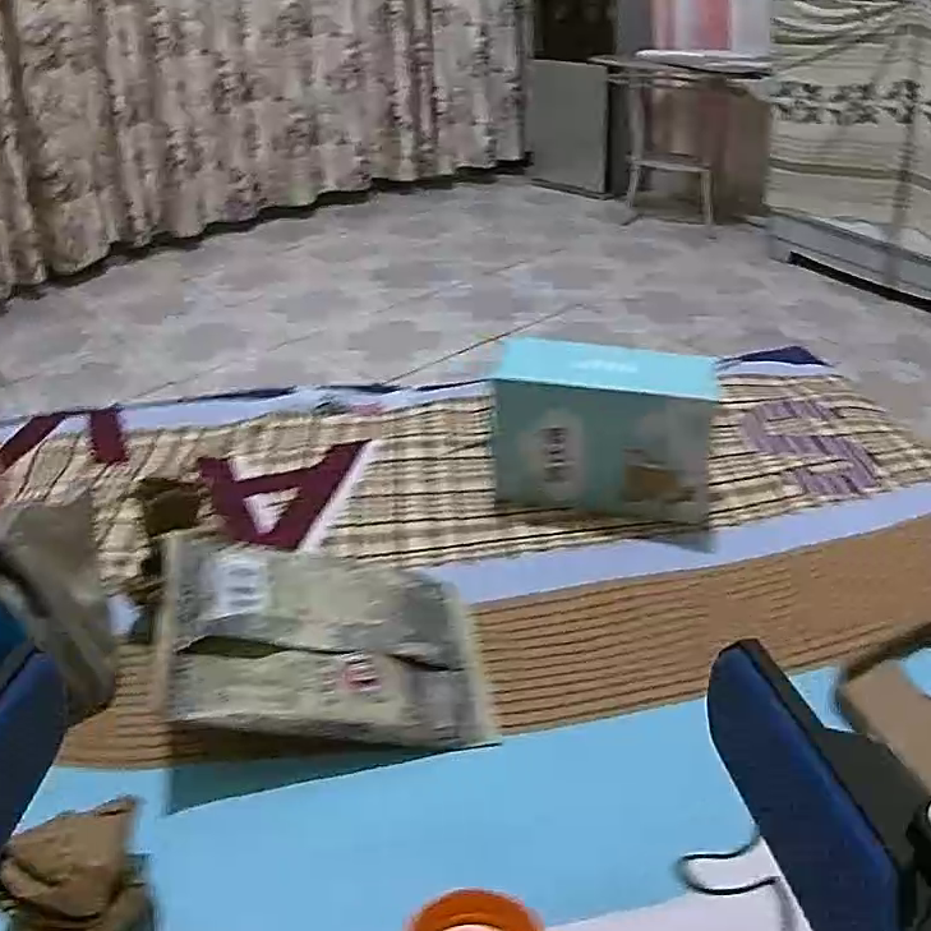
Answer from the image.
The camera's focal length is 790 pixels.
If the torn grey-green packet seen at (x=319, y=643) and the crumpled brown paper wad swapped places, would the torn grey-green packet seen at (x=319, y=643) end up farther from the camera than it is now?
no
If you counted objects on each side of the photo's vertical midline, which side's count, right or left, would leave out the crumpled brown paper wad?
right
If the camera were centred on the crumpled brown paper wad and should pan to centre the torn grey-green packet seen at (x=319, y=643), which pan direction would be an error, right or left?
left
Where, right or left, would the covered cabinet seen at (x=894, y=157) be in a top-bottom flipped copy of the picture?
right
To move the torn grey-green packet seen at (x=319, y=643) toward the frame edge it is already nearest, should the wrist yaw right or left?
right
